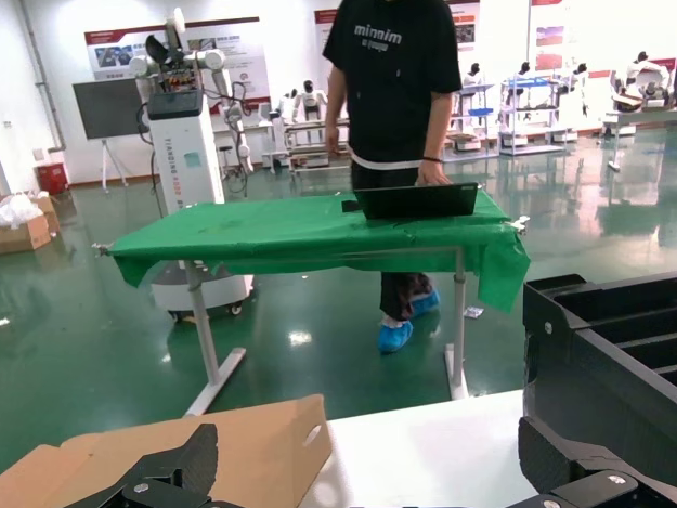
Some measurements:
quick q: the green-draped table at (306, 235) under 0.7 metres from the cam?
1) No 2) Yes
1
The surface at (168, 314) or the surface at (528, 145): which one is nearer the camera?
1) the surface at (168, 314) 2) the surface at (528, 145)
1
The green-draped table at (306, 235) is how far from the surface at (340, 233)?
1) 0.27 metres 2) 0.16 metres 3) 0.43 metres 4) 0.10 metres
4
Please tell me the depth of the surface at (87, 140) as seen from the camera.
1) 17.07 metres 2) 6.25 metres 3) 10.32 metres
2
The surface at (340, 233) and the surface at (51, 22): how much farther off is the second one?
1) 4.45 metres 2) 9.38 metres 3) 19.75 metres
1
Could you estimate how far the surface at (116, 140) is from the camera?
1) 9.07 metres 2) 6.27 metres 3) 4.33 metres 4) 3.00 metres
2
